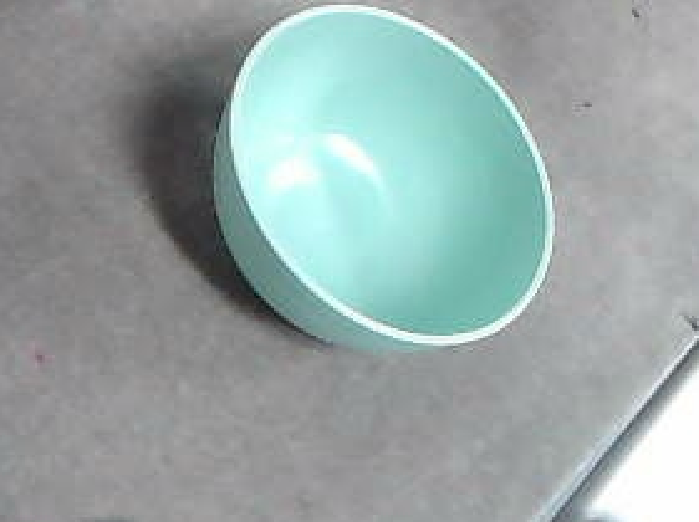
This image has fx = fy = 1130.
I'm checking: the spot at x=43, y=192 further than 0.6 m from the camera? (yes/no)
no

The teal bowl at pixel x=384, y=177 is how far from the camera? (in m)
0.421 m from the camera.

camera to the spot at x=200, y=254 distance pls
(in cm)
The spot at x=200, y=254 sits about 37.8 cm away.

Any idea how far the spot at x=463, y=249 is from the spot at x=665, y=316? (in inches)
Roughly 4.7 in in a straight line.

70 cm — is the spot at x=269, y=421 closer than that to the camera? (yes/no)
yes

